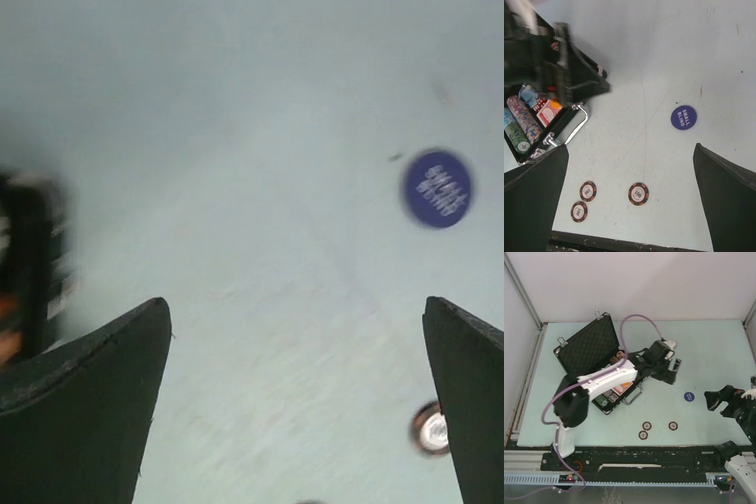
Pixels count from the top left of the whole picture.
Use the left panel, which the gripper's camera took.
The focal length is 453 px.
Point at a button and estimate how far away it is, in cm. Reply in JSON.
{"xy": [436, 188], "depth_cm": 28.4}
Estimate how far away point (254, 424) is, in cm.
28.1
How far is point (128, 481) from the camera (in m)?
0.113
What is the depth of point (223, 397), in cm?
27.4
